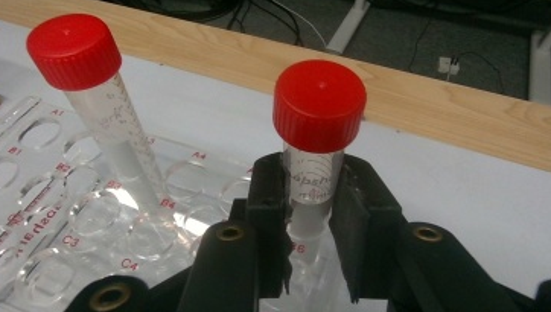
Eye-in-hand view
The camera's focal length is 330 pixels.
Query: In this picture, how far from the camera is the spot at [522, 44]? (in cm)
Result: 137 centimeters.
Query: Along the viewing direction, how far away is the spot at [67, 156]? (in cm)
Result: 14 centimeters.
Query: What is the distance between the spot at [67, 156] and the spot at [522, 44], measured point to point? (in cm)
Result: 172 centimeters.
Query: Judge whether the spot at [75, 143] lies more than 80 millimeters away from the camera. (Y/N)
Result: Y.
